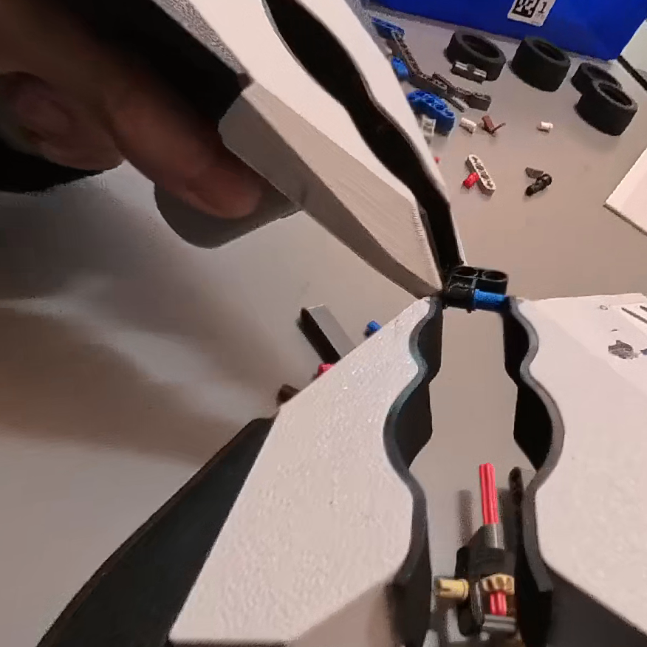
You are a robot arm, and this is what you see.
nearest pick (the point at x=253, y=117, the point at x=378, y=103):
The point at x=253, y=117
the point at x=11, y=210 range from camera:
232 millimetres
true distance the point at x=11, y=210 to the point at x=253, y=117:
132 millimetres
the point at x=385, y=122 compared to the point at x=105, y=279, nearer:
The point at x=385, y=122
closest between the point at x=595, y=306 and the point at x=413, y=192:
The point at x=413, y=192
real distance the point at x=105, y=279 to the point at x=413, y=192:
113 millimetres
